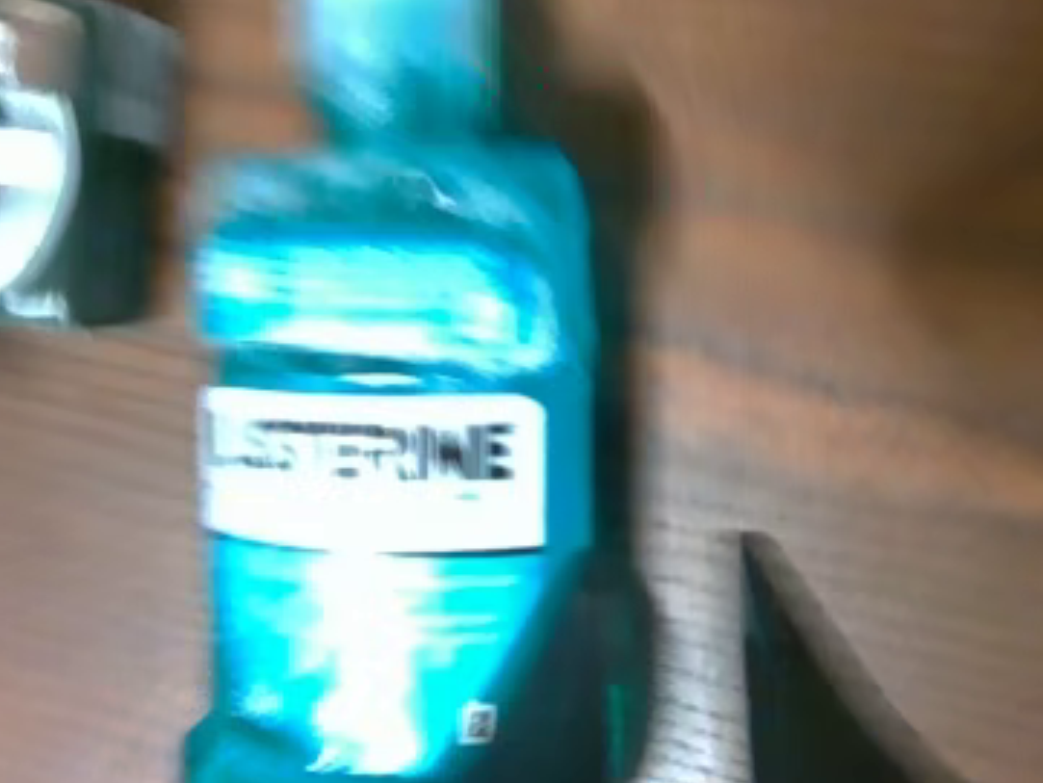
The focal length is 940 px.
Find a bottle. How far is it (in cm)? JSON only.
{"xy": [394, 252], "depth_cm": 14.3}
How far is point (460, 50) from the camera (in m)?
0.154
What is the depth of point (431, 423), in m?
0.142
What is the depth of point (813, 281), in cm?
17.1
